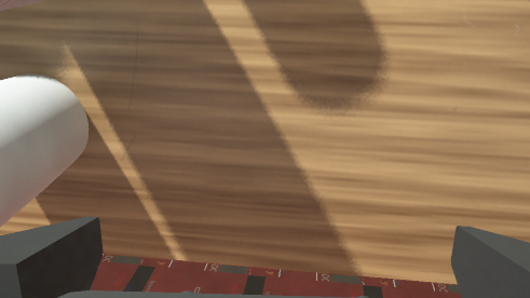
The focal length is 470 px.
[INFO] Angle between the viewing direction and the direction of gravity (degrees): 24°
